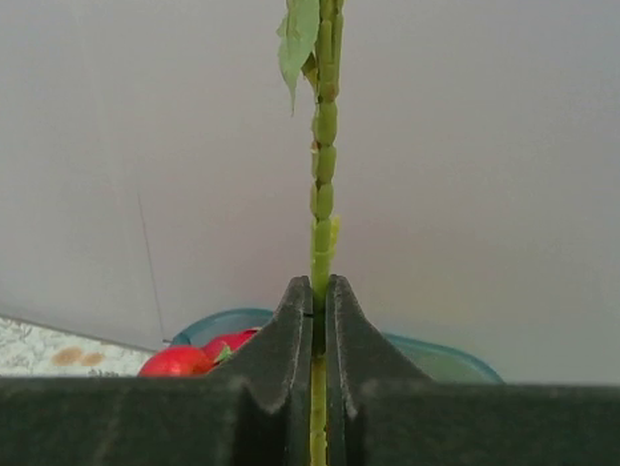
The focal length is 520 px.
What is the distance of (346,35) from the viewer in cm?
46.1

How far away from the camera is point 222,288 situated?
650 mm

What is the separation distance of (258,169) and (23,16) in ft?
1.060

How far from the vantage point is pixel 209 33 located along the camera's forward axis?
0.512 meters

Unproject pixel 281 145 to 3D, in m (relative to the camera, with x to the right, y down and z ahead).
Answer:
(-0.029, -0.089, 0.535)

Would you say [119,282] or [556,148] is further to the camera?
[119,282]

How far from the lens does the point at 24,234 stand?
2.475 feet

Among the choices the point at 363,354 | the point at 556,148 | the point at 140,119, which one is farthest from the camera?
the point at 140,119

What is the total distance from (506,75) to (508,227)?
138mm

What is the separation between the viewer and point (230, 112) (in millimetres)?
541

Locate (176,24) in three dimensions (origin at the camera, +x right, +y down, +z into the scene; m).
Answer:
(-0.134, -0.209, 0.522)

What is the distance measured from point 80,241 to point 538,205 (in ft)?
1.888

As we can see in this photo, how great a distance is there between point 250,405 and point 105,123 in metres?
0.632

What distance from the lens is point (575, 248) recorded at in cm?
46.3

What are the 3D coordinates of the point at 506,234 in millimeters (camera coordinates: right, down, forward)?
(184, 2, 483)

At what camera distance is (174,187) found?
611 mm

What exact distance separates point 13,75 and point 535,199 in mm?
606

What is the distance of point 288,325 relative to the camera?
0.105 meters

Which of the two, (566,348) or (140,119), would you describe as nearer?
(566,348)

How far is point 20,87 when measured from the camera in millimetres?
637

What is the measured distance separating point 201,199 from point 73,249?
24.4 centimetres

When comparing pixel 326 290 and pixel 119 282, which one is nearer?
pixel 326 290

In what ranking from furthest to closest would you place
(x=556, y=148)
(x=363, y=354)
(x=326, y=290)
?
(x=556, y=148) > (x=326, y=290) > (x=363, y=354)
